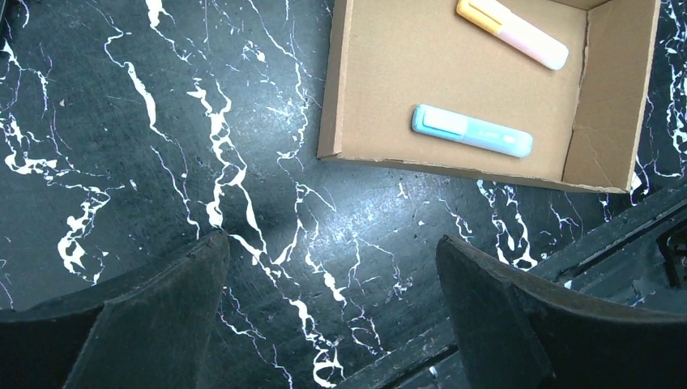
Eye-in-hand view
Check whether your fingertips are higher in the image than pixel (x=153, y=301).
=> Yes.
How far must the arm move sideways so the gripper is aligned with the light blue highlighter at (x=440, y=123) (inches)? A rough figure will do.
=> right by 4
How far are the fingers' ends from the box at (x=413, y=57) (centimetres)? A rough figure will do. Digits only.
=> 22
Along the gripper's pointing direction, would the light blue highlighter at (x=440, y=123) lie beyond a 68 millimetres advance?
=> Yes.
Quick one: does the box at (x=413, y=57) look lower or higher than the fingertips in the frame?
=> Higher.
